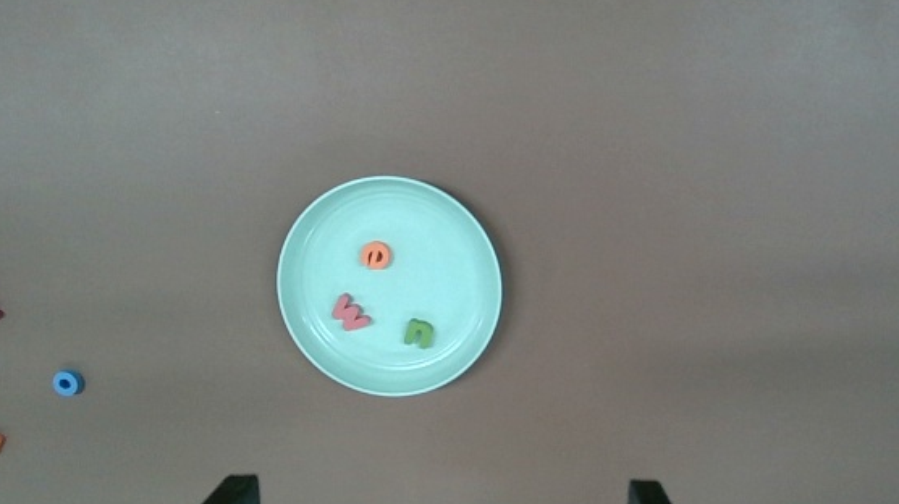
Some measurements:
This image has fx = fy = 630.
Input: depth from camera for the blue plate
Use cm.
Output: 56.0 centimeters.
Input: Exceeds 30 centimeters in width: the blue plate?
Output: Nope.
